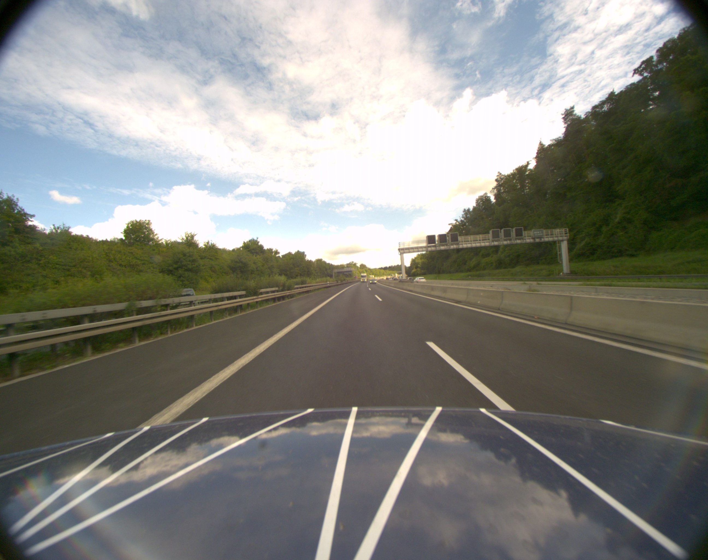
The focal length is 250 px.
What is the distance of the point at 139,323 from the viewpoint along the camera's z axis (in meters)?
7.32

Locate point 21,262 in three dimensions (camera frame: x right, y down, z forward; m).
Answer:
(-33.48, -1.98, 24.92)

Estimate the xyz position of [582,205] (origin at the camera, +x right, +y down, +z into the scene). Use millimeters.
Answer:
(55201, -18835, 60530)

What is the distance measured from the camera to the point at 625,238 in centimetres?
4127

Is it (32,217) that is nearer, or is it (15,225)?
(15,225)

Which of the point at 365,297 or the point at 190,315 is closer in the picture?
the point at 190,315

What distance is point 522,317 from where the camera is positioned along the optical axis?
9.33 metres

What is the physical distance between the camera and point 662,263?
31226 mm

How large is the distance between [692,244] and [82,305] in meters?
59.6

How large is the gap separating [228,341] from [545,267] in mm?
59782

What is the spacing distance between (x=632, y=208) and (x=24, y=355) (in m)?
66.1

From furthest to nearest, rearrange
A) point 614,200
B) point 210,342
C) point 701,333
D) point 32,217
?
point 614,200, point 32,217, point 210,342, point 701,333

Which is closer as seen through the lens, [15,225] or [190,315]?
[190,315]

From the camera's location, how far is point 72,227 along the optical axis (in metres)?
39.3

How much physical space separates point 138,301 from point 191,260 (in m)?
37.2

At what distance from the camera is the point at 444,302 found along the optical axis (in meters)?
15.8

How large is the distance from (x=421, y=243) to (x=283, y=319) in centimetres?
3482

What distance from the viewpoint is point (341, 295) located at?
25109mm

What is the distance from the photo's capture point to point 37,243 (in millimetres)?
26774

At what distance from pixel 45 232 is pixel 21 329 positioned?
40145 mm

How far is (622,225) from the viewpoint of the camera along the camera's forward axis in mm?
42041

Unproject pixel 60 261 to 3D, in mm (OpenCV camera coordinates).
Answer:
(-31856, -2281, 26832)

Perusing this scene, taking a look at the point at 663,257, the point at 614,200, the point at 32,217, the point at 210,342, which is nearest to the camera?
the point at 210,342
